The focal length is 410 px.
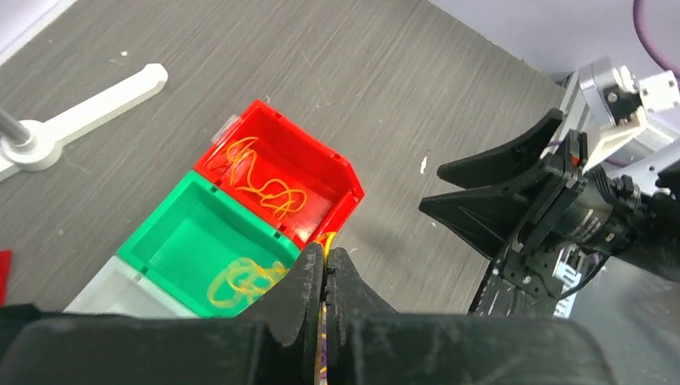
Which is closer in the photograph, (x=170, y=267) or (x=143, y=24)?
(x=170, y=267)

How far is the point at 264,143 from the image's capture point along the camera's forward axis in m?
0.55

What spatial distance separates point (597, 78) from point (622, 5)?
43.7 cm

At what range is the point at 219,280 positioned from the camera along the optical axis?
497 mm

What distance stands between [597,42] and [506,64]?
0.14 metres

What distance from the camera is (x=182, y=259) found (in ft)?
1.63

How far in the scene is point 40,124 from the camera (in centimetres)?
48.6

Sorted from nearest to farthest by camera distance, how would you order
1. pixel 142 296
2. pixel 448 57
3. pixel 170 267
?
pixel 142 296 < pixel 170 267 < pixel 448 57

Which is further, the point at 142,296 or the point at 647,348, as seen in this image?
the point at 647,348

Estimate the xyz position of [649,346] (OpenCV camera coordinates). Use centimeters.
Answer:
(45.0, 22.5, 59.4)

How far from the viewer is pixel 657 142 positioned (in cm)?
71.4

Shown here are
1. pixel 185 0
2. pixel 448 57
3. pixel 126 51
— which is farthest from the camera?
pixel 448 57

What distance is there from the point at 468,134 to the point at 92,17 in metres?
0.58

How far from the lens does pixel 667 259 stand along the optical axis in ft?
0.91

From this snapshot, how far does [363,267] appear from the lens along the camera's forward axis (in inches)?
21.41

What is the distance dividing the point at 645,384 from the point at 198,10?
84.5 cm

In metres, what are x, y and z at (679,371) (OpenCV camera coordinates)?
(0.491, 0.259, 0.591)

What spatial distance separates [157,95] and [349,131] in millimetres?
273

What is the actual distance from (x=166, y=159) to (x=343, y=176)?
0.775 feet

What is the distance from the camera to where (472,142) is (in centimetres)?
64.4

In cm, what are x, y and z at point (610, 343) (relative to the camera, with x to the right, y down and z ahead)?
(38.7, 21.5, 58.2)

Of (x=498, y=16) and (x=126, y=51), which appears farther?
(x=498, y=16)

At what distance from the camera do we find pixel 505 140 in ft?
2.16
